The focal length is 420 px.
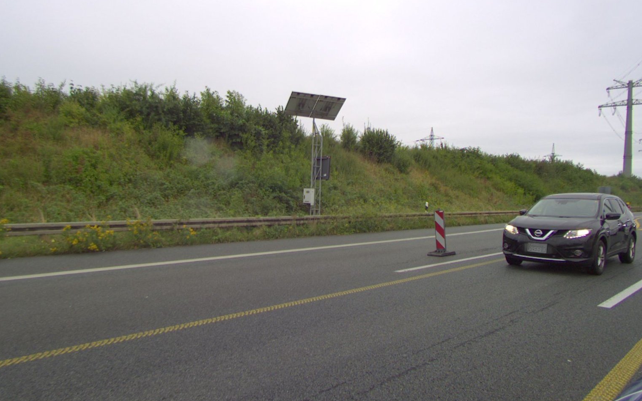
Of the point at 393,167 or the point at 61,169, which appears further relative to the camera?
the point at 393,167

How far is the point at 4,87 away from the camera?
17508 mm

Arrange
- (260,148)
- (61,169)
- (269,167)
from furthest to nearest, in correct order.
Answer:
(260,148) > (269,167) > (61,169)

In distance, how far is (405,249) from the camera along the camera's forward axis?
40.8 feet

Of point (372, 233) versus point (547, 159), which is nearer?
point (372, 233)

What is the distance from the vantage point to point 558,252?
899 cm

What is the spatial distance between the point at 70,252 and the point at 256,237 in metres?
6.05

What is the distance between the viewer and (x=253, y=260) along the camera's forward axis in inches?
380

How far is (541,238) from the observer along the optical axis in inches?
360

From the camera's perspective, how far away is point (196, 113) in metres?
23.4

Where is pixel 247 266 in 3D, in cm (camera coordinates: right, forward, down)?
(-156, 880, 135)

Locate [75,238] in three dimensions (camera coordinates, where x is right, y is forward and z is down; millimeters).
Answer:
(-6139, 10041, 913)

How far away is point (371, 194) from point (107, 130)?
16.0 meters

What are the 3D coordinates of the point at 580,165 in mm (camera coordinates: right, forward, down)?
(47266, 81251, -6099)

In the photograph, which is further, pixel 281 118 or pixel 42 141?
pixel 281 118

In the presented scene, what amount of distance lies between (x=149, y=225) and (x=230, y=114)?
531 inches

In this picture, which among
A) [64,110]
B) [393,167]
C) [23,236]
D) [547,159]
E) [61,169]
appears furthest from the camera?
[547,159]

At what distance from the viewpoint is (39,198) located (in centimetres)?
1419

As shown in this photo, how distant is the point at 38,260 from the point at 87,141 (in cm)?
1107

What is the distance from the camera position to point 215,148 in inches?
916

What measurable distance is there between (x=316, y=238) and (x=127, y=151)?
411 inches

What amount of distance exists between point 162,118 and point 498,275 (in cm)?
1826

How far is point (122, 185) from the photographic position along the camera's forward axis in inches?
663
